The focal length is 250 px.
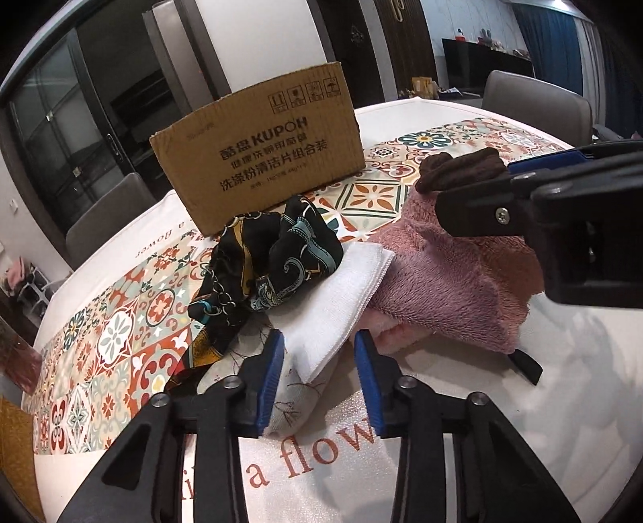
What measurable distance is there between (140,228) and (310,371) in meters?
0.543

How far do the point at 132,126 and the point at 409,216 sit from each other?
392.0 cm

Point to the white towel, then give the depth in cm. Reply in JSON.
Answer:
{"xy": [342, 294], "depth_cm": 13.0}

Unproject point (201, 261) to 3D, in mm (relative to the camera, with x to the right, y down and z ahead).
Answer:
(-139, -15, 269)

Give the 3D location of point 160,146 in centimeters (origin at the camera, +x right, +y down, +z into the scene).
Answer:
(-16.9, -13.6, 19.8)

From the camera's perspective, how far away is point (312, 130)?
248 mm

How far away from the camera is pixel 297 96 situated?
0.216 meters

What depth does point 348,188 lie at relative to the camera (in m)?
0.289

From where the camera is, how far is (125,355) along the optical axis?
0.203m

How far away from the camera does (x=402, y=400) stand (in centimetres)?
7.2

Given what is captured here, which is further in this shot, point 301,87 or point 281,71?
point 281,71

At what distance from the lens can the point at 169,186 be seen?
9.041ft

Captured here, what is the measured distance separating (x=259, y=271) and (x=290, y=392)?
0.072 meters

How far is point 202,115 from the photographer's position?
196 millimetres

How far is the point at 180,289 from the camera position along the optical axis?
0.804 feet

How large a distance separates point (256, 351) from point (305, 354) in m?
0.044

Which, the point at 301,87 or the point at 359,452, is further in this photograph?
the point at 301,87

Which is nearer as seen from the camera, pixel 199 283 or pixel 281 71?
pixel 199 283
